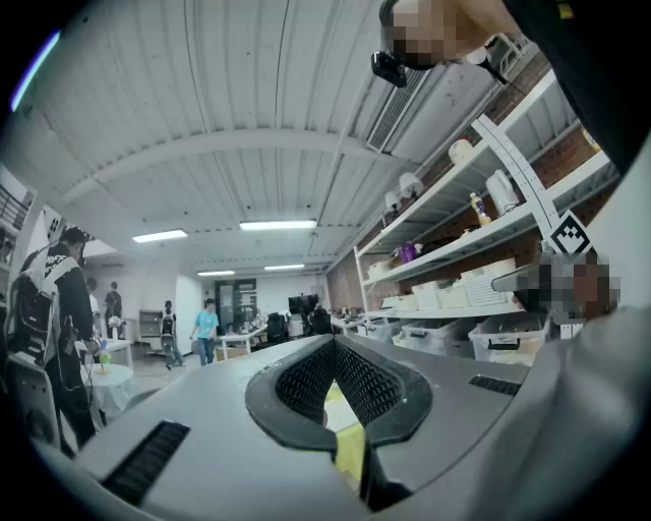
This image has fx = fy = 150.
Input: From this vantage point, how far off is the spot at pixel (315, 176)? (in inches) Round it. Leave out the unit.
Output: 78
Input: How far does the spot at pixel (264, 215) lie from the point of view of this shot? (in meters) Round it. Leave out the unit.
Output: 2.58
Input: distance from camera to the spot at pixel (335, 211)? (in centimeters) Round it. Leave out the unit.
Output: 283
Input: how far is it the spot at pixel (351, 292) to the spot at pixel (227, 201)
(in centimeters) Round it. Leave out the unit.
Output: 344
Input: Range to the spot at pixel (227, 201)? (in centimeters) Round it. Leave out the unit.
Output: 205
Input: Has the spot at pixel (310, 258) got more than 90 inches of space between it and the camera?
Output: yep
